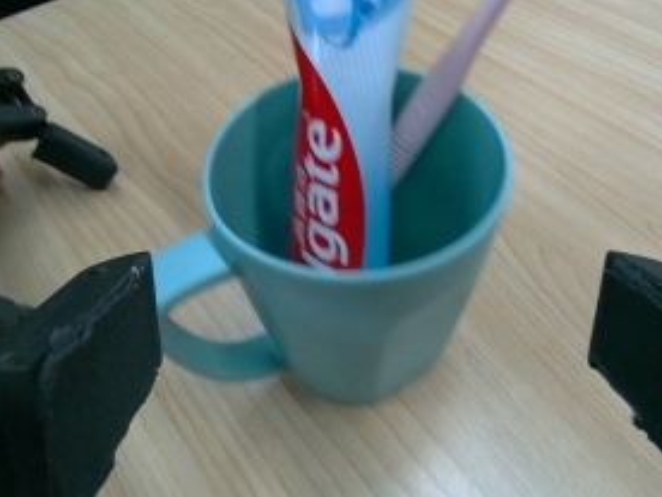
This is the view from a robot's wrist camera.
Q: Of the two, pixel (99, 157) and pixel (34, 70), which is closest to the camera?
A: pixel (99, 157)
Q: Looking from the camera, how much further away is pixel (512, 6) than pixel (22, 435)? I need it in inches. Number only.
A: 12.6
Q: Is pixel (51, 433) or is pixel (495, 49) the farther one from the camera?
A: pixel (495, 49)
